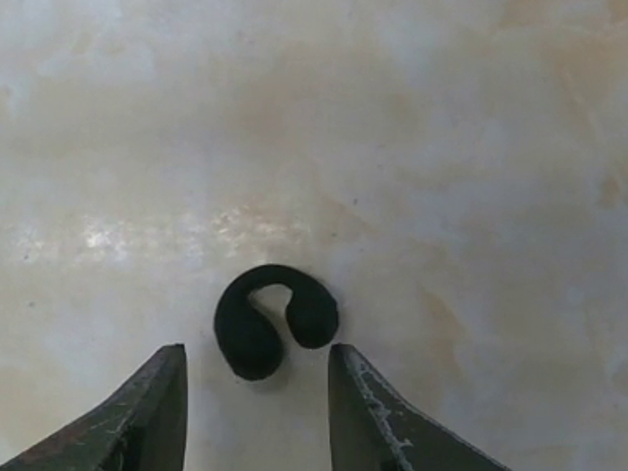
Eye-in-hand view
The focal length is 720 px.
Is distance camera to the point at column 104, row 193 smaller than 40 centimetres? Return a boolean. true
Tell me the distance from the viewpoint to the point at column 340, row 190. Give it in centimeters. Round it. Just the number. 16
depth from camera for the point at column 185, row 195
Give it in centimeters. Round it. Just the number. 16
